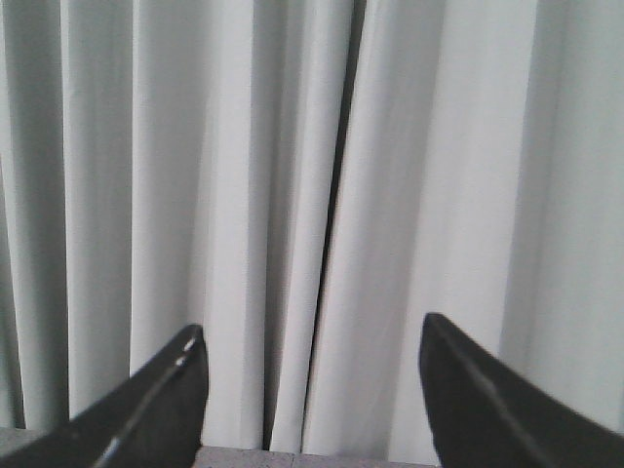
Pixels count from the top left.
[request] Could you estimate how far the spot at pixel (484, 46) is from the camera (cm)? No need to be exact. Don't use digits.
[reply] fifty-eight centimetres
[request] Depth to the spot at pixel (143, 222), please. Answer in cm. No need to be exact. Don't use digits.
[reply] sixty-one centimetres
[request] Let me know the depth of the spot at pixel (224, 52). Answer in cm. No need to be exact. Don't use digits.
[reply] fifty-eight centimetres
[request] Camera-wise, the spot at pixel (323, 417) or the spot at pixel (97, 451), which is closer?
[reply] the spot at pixel (97, 451)
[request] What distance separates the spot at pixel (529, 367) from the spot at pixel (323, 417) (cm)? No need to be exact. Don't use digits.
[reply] twenty-nine centimetres
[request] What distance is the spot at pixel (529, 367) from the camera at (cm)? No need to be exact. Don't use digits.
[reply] sixty-seven centimetres
